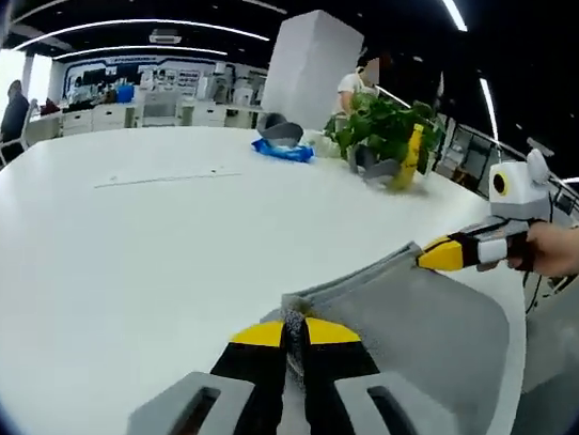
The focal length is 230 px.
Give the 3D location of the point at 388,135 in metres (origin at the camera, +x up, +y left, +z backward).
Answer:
(0.245, -0.291, -0.594)

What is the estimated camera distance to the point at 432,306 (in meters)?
0.154

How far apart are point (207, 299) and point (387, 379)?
153 millimetres

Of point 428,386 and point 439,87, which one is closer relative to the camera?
point 428,386

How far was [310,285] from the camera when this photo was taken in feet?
0.677

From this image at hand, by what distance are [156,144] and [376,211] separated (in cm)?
58.8

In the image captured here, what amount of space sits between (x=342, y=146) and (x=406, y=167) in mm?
211

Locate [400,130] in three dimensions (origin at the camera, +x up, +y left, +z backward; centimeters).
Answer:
(25.6, -32.3, -57.4)

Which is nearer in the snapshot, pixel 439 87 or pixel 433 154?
pixel 433 154

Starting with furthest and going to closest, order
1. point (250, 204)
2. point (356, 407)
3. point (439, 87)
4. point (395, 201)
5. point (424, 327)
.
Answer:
1. point (439, 87)
2. point (395, 201)
3. point (250, 204)
4. point (424, 327)
5. point (356, 407)

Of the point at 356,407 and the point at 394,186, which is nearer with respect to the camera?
the point at 356,407

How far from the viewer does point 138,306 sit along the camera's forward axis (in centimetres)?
14.0

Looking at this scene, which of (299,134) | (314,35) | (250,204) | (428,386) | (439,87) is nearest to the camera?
(428,386)

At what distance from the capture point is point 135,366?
0.098 metres

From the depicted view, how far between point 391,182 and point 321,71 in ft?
10.229

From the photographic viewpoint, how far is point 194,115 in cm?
226.8

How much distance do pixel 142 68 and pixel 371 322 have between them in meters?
6.730

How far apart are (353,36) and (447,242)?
4.077 meters

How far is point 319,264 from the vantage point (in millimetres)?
239

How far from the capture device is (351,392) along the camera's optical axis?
48mm

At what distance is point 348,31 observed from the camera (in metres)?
2.683

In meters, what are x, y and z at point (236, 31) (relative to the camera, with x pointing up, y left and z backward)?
(4.184, 1.271, -3.717)

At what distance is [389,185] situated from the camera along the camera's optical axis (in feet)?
1.988
